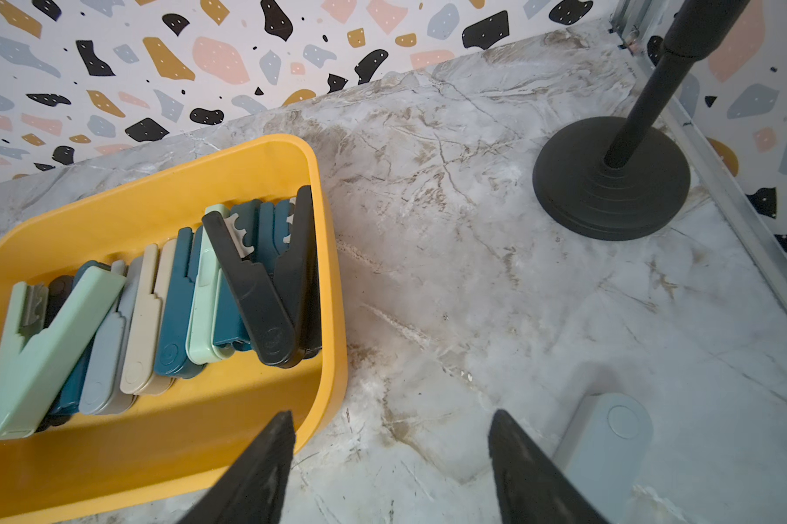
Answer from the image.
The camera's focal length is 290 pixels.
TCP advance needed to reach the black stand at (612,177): 18 cm
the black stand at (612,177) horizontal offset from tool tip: 18 cm to the right
